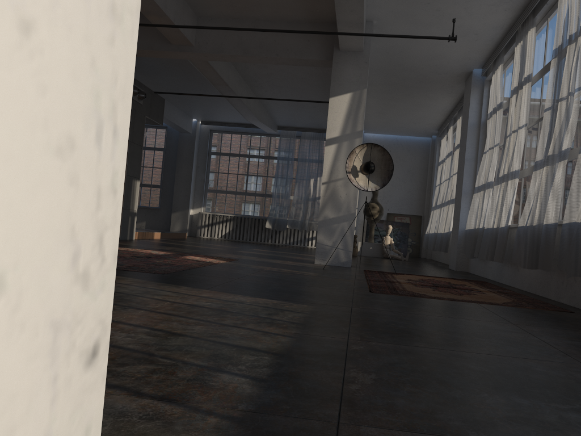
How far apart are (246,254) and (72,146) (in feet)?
29.5

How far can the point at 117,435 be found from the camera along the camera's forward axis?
114cm

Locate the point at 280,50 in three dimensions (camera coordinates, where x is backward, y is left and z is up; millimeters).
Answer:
(-8380, 525, 2970)

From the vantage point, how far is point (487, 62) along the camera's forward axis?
936 centimetres

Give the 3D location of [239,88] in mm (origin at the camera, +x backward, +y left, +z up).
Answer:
(-11620, 1685, 3239)

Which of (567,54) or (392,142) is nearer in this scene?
(567,54)

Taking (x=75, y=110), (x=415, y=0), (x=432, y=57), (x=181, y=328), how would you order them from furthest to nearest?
(x=432, y=57)
(x=415, y=0)
(x=181, y=328)
(x=75, y=110)

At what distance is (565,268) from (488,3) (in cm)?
433

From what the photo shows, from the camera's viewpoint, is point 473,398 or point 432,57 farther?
point 432,57

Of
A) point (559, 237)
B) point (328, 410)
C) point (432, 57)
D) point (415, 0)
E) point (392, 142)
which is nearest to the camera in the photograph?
point (328, 410)

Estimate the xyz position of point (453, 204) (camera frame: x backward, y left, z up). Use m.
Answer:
(-11.67, -3.28, 0.56)

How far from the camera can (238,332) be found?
7.73 feet

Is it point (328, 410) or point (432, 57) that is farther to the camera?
point (432, 57)

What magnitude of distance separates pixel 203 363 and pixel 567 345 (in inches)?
81.6

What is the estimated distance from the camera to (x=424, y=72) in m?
10.3

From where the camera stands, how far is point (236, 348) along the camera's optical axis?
2.05 meters

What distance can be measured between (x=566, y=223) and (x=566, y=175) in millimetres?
1189

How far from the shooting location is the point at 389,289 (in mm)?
4945

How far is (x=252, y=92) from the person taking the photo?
13.0 metres

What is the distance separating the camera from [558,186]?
5259mm

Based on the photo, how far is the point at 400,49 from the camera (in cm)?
918

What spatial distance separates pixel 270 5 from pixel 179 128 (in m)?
9.14

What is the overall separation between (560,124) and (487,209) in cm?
322
